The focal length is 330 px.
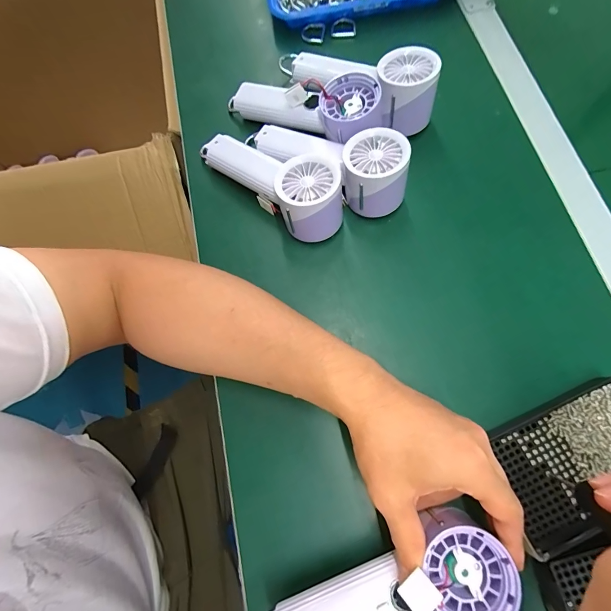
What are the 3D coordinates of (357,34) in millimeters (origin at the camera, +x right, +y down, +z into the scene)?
(69, -359, 442)

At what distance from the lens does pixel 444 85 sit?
1.328ft

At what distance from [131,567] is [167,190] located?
409 millimetres

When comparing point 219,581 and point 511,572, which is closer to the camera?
point 511,572

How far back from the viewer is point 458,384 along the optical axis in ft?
1.097

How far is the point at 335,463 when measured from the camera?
301 mm

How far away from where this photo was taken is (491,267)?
1.103ft

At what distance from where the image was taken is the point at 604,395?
0.919ft

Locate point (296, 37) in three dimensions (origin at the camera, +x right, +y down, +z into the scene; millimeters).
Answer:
(-12, -363, 450)

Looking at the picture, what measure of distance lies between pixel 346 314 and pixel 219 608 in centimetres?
41.0

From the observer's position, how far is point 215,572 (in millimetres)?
430

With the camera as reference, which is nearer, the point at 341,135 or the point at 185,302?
the point at 185,302

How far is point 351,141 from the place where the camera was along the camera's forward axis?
0.328 meters

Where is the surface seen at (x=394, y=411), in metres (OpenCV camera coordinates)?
(0.063, 0.075, 0.235)

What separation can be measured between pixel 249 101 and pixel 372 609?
49.2 cm

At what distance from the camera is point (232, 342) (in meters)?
0.268

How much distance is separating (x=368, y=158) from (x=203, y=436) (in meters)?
0.393

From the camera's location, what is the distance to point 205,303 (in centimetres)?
27.5

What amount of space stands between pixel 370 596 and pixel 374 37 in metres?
0.603

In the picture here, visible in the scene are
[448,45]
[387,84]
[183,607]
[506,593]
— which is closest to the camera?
[506,593]

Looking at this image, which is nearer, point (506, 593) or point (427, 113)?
point (506, 593)

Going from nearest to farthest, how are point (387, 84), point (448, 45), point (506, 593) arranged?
1. point (506, 593)
2. point (387, 84)
3. point (448, 45)

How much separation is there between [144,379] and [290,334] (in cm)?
101.1
